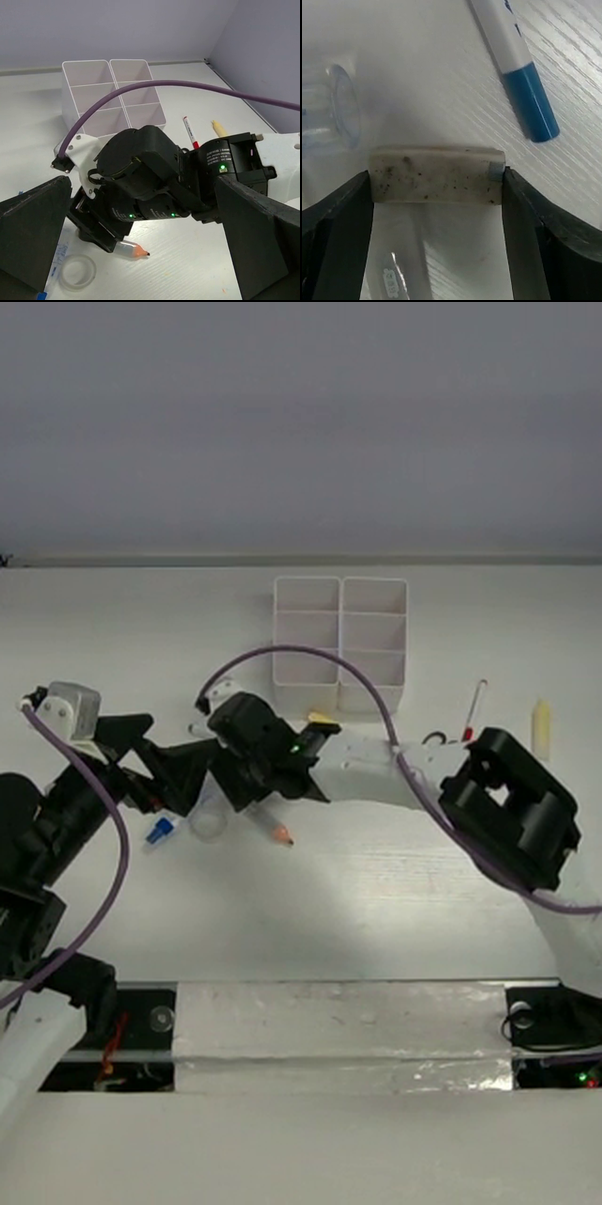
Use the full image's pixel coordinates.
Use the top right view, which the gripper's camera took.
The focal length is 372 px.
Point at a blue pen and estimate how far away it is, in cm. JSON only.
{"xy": [499, 21], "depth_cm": 14.1}
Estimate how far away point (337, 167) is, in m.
0.154
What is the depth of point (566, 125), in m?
0.151
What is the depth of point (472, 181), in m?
0.143
